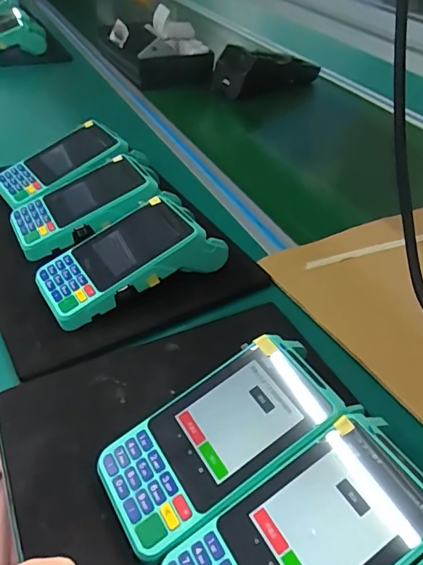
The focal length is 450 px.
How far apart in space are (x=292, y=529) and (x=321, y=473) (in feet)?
0.113

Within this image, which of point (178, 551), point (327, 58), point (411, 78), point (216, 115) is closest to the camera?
point (178, 551)

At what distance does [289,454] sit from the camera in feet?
0.877

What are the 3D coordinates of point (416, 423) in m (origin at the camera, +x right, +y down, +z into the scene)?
(0.160, 0.110, 0.349)

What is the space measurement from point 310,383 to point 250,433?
0.169 feet

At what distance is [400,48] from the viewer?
0.227 m

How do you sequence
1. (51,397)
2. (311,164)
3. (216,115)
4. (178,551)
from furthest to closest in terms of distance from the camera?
(311,164)
(216,115)
(51,397)
(178,551)

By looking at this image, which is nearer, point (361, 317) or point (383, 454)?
point (383, 454)

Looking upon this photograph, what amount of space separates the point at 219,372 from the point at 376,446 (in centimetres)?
10.8

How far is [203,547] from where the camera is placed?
246mm

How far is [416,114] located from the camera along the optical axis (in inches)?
28.81

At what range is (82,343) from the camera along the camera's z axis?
1.255 ft

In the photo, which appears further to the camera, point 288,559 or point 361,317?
point 361,317

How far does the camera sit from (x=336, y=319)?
1.434ft

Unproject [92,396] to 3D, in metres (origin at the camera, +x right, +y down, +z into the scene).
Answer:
(-0.092, 0.087, 0.344)

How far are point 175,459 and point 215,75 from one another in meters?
0.804

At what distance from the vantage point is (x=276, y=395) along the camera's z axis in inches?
11.41

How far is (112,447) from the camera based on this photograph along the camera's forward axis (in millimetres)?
290

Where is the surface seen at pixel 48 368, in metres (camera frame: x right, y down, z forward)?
(-0.132, 0.069, 0.362)

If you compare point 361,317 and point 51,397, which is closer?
point 51,397

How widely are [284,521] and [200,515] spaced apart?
0.047 m

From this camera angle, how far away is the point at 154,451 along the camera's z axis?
0.284 metres

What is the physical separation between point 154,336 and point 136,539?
0.169 meters
